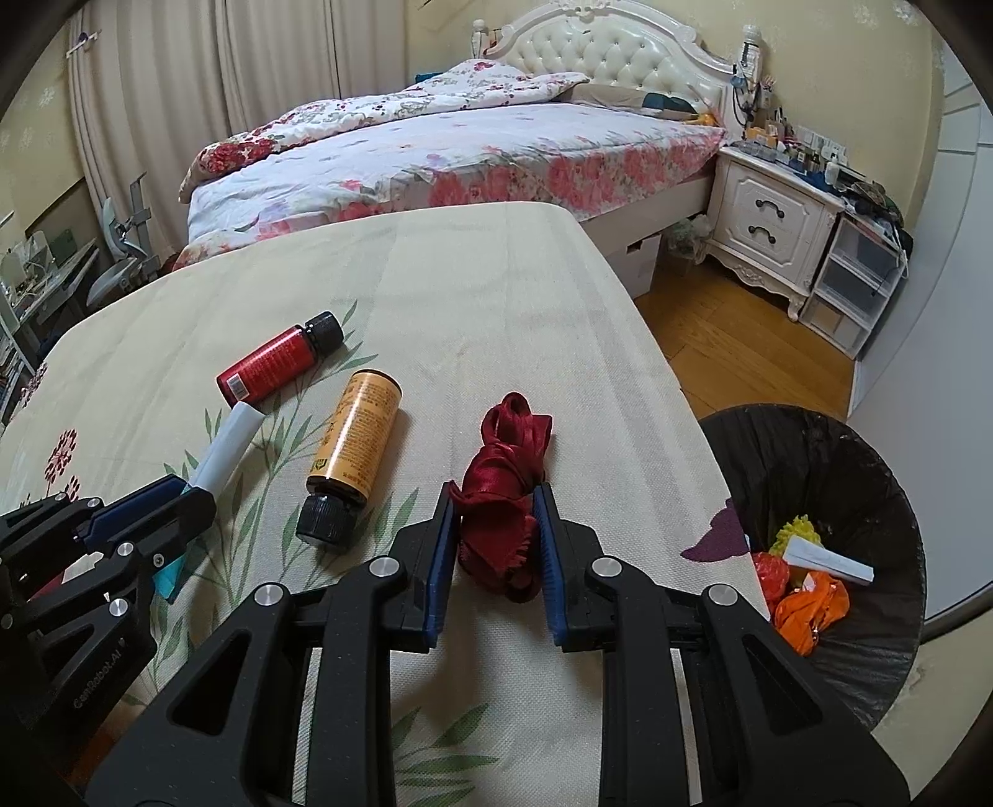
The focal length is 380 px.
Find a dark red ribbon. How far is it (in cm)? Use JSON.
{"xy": [498, 550], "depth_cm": 9.4}
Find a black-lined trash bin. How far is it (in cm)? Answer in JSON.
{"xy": [787, 464], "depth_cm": 23.7}
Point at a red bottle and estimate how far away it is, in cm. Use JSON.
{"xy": [295, 351], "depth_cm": 16.8}
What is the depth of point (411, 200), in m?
0.511
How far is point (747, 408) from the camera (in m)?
0.245
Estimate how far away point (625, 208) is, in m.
0.881
